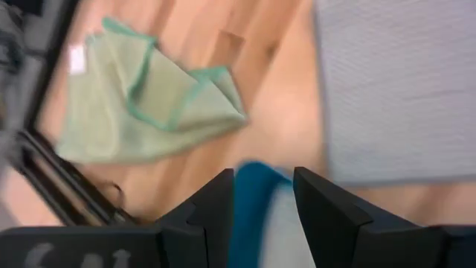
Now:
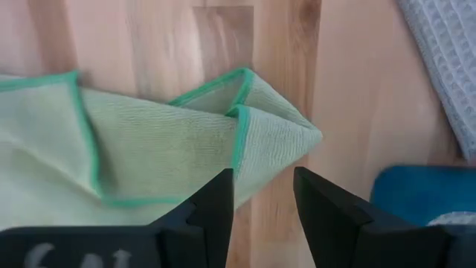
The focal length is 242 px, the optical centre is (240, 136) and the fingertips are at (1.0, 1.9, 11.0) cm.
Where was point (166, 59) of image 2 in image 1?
[196, 49]
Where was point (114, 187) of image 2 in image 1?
[137, 100]
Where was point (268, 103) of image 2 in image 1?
[225, 88]
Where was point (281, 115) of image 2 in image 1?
[227, 97]
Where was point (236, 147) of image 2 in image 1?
[190, 95]
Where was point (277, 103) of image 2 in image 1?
[230, 91]
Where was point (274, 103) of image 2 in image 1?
[229, 90]
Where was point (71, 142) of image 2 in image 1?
[133, 69]
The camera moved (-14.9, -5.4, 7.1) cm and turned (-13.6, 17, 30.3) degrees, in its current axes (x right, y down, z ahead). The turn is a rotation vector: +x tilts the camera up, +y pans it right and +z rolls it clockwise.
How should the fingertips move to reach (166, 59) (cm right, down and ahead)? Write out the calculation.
In image 1: (196, 49)
Lens distortion: small
Corrected for the turn = (196, 49) rotated by (13.6, -17, -30.3) degrees = (39, 28)
Shift in x = 39 - 166 = -127 px
Pixels from centre = 39 - 240 = -201 px
Depth = (focal length * move right - pixels from centre * move ahead) / shift = (242 * (-14.9) - (-201) * 7.1) / (-127) = (-3605.8 - (-1427.1)) / (-127) = -2178.7 / (-127) = 17.2 cm
Right of the camera = (x - centre x) * depth / focal length = (166 - 240) * 17.2 / 242 = -5.3 cm
Down from the camera = (y - centre y) * depth / focal length = (59 - 136) * 17.2 / 242 = -5.5 cm
From the fingertips = (right, down, depth) - fingertips = (-5.3, -5.5, 17.2) - (1.0, 1.9, 11.0) = (-6.3, -7.4, 6.2) cm
Between the fingers? no
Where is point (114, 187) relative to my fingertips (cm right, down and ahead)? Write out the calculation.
In image 1: (137, 100)
Lens distortion: small
Corrected for the turn = (137, 100) rotated by (13.6, -17, -30.3) degrees = (10, 122)
Shift in x = 10 - 114 = -104 px
Pixels from centre = 10 - 240 = -230 px
Depth = (focal length * move right - pixels from centre * move ahead) / shift = (242 * (-14.9) - (-230) * 7.1) / (-104) = (-3605.8 - (-1633)) / (-104) = -1972.8 / (-104) = 19.0 cm
Right of the camera = (x - centre x) * depth / focal length = (114 - 240) * 19.0 / 242 = -9.9 cm
Down from the camera = (y - centre y) * depth / focal length = (187 - 136) * 19.0 / 242 = 4.0 cm
From the fingertips = (right, down, depth) - fingertips = (-9.9, 4.0, 19.0) - (1.0, 1.9, 11.0) = (-10.9, 2.1, 8.0) cm
Between the fingers? no
